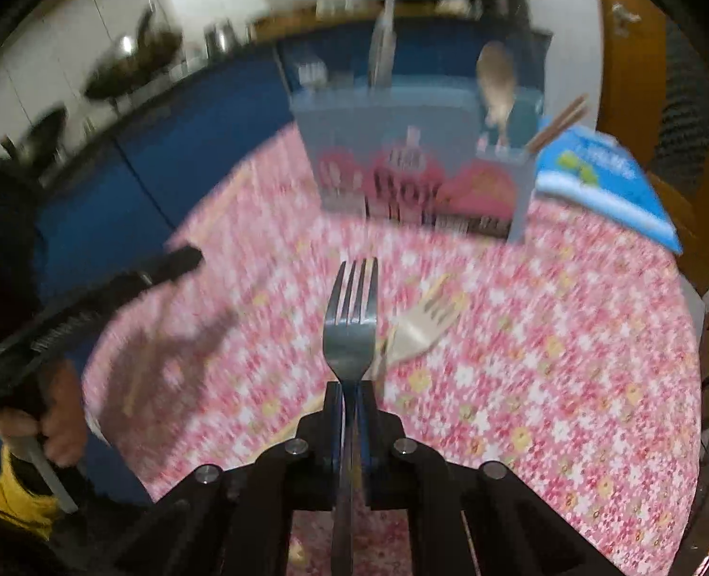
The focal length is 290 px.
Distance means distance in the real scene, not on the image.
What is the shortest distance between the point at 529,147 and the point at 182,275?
23.4 centimetres

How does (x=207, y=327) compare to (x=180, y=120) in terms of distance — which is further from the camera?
(x=180, y=120)

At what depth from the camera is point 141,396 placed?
0.610ft

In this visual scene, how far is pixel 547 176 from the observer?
0.779 ft

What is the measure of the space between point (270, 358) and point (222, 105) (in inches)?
22.87

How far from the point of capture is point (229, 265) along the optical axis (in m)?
0.258

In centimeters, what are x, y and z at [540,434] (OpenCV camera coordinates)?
(10.3, 7.7, 12.1)

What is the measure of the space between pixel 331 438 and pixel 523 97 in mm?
252

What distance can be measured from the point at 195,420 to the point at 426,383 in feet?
0.511

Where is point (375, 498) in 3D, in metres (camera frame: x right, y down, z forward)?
(0.006, 0.054, 0.061)

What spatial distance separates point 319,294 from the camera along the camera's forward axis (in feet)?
0.695

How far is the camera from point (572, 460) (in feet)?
0.345

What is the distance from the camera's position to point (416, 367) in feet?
0.537

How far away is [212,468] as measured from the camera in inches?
2.41

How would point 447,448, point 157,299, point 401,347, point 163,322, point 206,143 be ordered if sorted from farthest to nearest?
1. point 206,143
2. point 157,299
3. point 163,322
4. point 401,347
5. point 447,448

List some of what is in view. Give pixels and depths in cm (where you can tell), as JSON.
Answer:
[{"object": "blue booklet", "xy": [603, 186]}, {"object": "floral tablecloth", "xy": [536, 366], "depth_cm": 14.6}, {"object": "box", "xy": [418, 143], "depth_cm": 18.0}, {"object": "wooden fork", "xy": [424, 321], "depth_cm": 18.1}, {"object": "metal fork", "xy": [352, 318], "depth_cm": 12.3}]

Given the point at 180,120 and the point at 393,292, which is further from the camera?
the point at 180,120

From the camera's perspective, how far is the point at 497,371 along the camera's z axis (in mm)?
150
